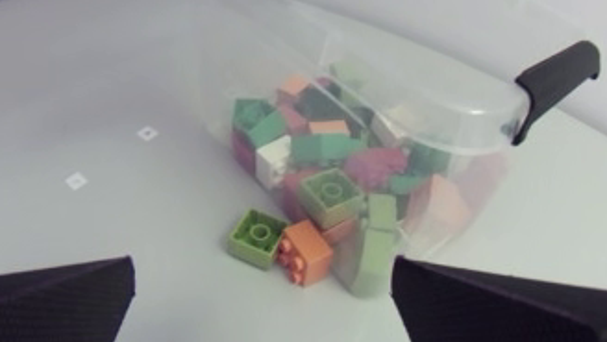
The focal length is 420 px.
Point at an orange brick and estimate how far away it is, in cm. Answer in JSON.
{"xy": [308, 248], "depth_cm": 26.5}
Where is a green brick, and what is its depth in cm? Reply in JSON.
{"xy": [256, 235], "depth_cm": 29.4}
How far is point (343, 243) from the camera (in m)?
0.263
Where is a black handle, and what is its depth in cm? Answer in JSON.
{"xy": [554, 82], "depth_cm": 14.7}
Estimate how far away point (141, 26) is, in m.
0.574
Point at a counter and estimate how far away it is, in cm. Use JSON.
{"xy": [45, 165], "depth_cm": 35.6}
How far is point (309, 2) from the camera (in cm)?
40.4
